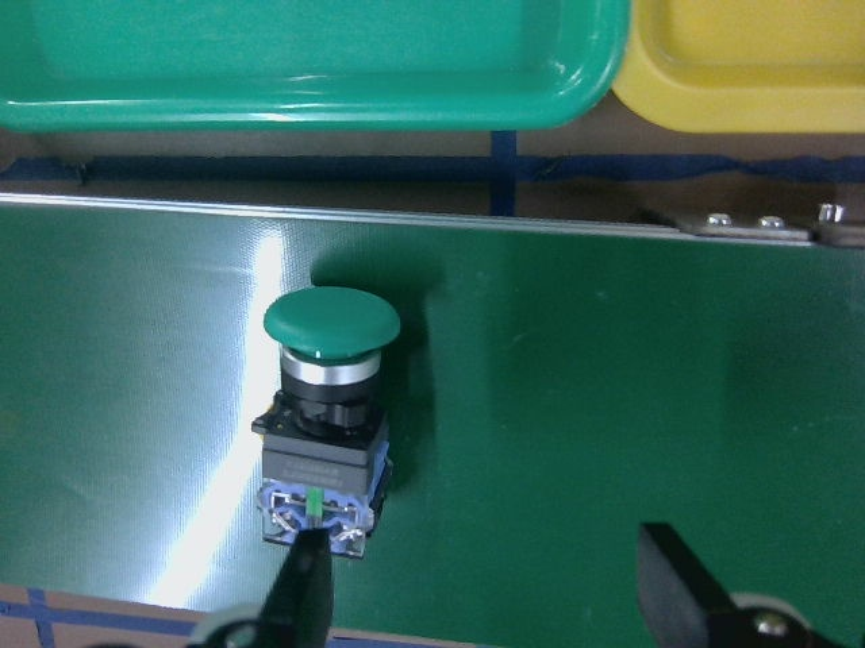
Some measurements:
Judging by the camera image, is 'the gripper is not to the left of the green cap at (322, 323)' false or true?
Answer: true
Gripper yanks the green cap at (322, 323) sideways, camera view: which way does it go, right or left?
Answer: right
